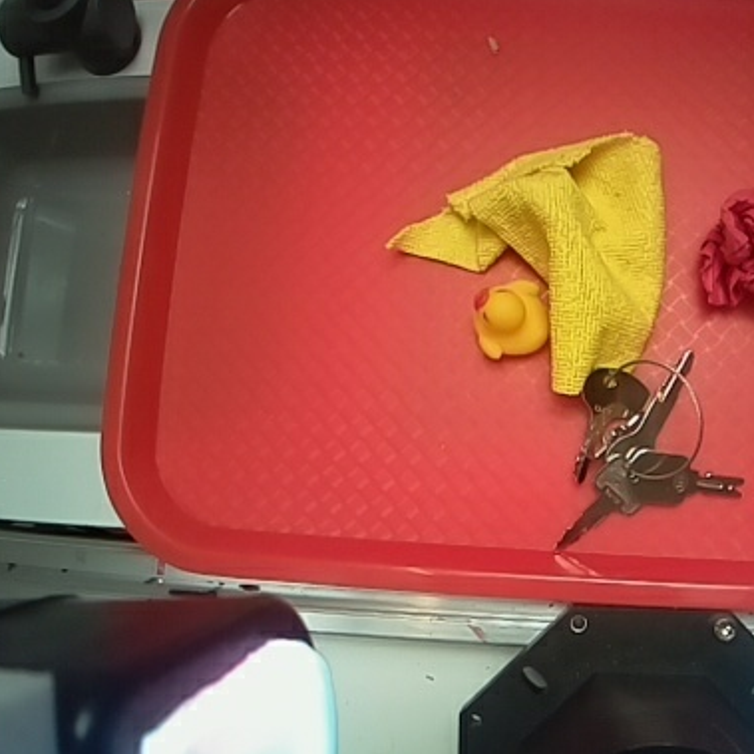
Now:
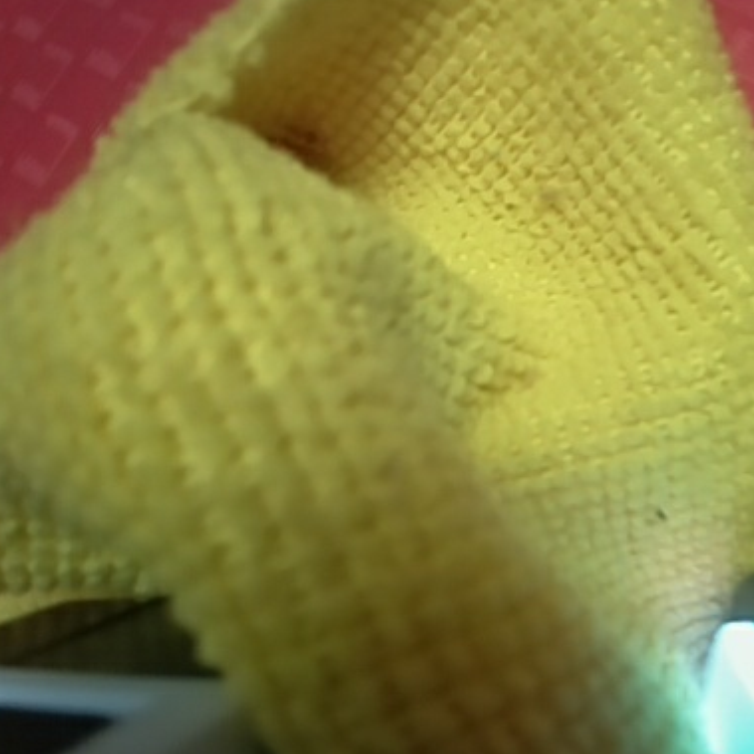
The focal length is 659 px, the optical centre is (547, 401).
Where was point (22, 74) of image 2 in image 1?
[462, 91]
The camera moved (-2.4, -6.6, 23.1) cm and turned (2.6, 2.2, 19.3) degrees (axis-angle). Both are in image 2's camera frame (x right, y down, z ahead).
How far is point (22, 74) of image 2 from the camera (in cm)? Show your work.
Same point in image 1: (462, 91)
Lens distortion: too large to triangulate
Depth by eye: about 8.4 cm
